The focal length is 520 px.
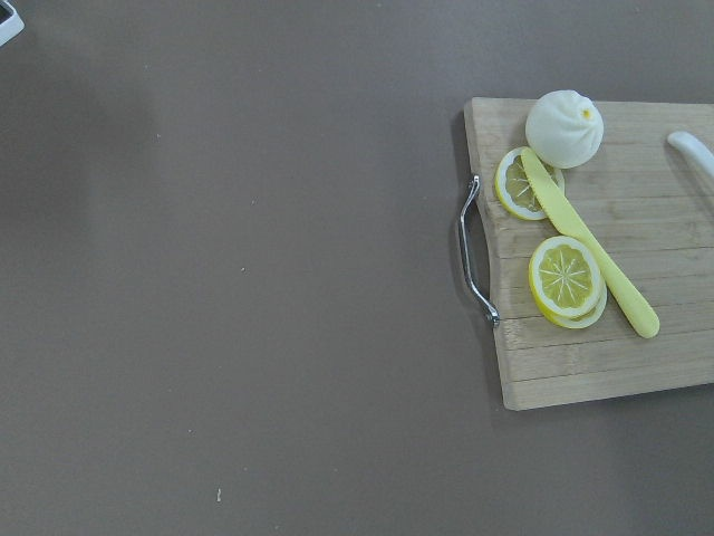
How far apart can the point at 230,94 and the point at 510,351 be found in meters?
0.272

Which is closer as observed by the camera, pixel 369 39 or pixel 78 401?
pixel 78 401

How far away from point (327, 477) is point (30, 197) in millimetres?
261

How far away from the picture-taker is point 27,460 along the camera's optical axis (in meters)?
0.300

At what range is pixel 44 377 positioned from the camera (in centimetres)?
31.1

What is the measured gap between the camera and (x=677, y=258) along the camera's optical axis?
41.8 cm

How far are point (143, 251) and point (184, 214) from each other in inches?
1.41

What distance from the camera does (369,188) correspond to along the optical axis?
0.383m

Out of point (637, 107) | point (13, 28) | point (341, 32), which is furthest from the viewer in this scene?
point (637, 107)

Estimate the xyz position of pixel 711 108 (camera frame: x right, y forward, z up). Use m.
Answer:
(0.314, 0.457, 0.144)

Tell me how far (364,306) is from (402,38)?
21.8cm

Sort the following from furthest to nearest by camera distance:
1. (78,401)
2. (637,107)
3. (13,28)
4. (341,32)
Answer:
(637,107) → (341,32) → (13,28) → (78,401)

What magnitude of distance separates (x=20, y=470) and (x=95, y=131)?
0.215 meters

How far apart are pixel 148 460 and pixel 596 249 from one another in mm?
339

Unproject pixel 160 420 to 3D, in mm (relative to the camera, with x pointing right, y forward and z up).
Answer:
(-122, 321, -92)

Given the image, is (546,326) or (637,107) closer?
(546,326)

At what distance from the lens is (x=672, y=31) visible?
0.483 m

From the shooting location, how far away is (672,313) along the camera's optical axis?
0.407 m

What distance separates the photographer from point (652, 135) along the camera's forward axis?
1.431ft

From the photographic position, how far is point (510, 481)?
1.198ft

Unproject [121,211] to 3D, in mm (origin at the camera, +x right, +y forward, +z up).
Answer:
(-155, 340, 39)

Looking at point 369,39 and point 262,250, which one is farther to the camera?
point 369,39

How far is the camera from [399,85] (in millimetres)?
405
